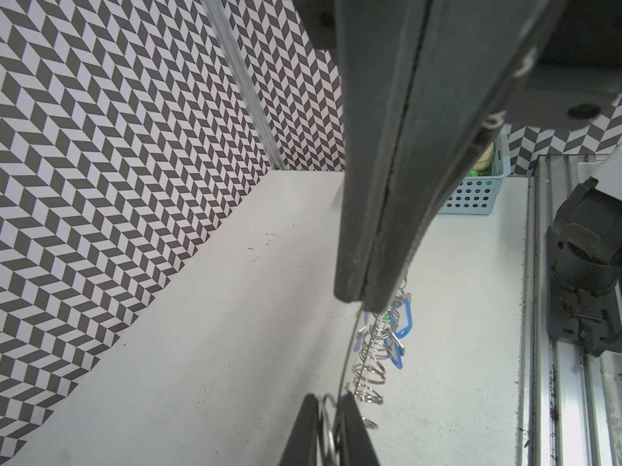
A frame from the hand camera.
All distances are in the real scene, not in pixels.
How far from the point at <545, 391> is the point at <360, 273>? The distance is about 36.9 centimeters.
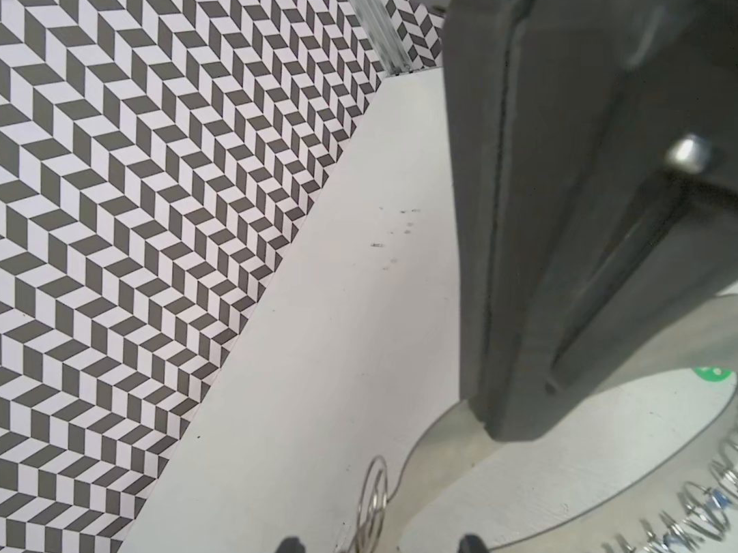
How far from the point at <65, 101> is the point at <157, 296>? The distance is about 19.8 centimeters.
